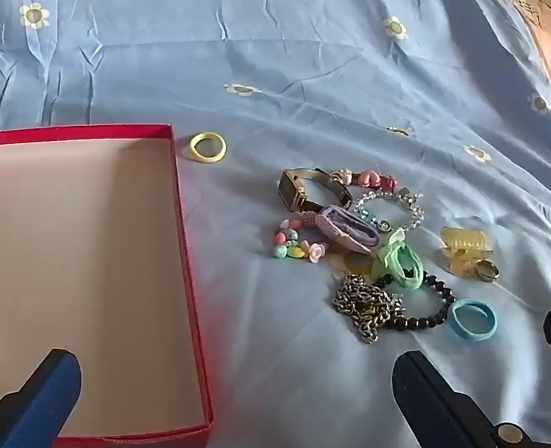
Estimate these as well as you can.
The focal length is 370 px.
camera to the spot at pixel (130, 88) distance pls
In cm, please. 44.3 cm
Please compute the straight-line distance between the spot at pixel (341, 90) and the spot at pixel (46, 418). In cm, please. 53.7 cm
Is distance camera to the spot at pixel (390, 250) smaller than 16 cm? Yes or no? no
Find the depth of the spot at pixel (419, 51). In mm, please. 602 mm
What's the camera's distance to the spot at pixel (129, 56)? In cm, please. 47.0 cm
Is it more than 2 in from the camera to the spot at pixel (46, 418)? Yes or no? yes
